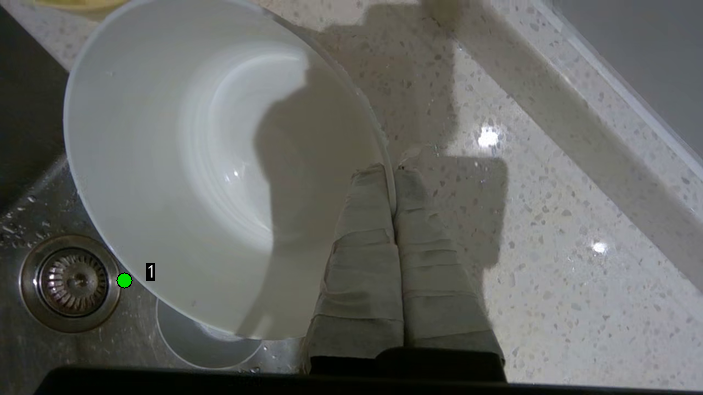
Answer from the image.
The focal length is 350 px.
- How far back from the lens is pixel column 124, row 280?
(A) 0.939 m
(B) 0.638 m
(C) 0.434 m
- C
